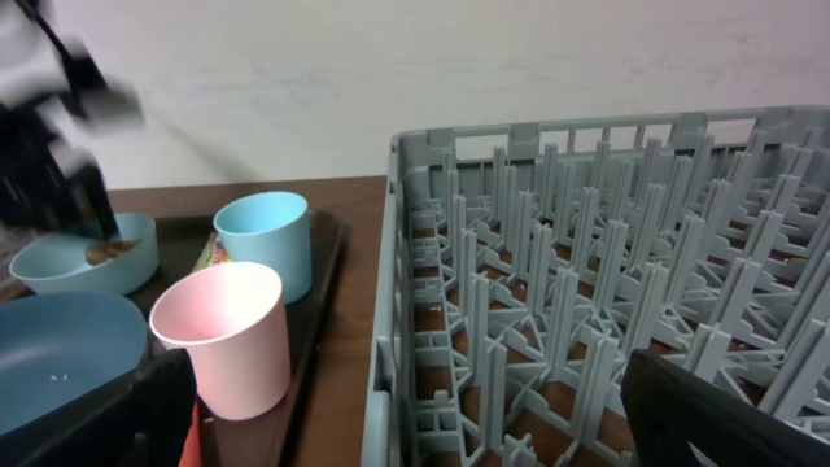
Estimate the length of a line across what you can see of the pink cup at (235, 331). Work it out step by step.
Physical span: about 10.0 cm
Edge pixels: (193, 273), (282, 395)
Apparent span = sqrt((282 - 193)^2 + (395 - 273)^2) = 151 px
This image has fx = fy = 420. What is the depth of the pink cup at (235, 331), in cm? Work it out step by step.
Depth = focal length * physical span / apparent span = 420 * 10.0 / 151 = 27.8 cm
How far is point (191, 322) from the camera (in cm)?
27.4
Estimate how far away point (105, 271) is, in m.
0.372
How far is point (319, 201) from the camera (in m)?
0.563
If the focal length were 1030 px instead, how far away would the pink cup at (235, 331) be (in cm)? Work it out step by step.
Depth = focal length * physical span / apparent span = 1030 * 10.0 / 151 = 68.2 cm
